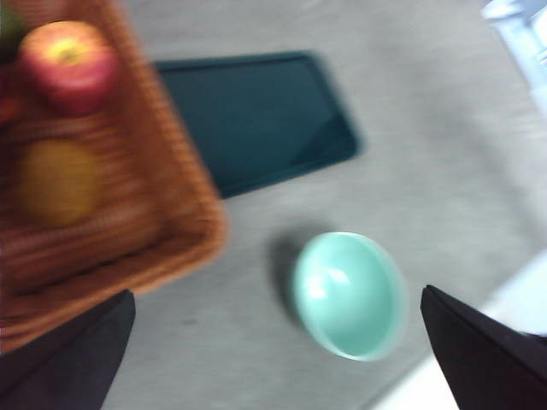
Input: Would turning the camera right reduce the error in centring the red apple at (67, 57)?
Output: No
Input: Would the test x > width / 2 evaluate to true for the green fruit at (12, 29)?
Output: No
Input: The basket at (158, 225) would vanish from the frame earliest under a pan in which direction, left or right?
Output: Right
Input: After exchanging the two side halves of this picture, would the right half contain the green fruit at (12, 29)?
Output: Yes
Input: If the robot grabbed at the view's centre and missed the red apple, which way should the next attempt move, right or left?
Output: Left
